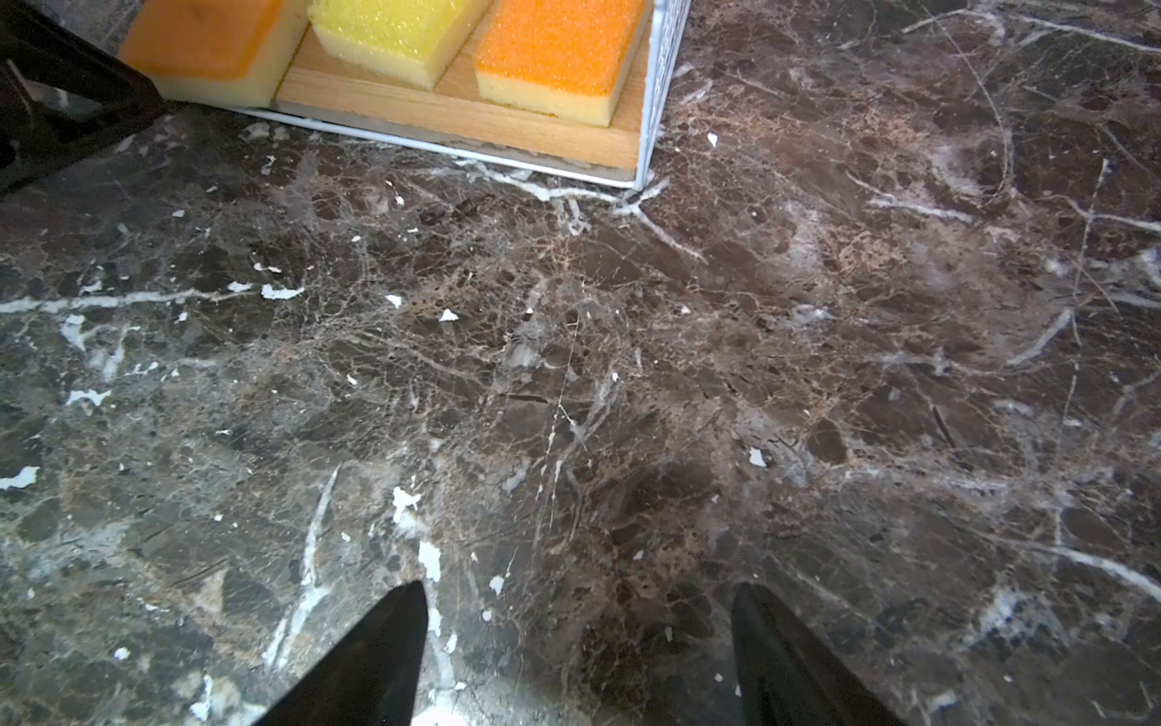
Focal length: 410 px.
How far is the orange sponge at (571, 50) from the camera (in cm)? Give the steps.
True size ≈ 7.3 cm
Edges: (487, 31), (630, 64)
Size in the image = √((630 − 487)² + (64 − 31)²) = 147 px
Depth = focal length × true size ÷ size in the image = 410 × 7.3 ÷ 147 = 20.4 cm
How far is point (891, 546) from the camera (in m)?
0.159
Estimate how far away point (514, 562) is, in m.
0.162
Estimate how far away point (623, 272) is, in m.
0.197
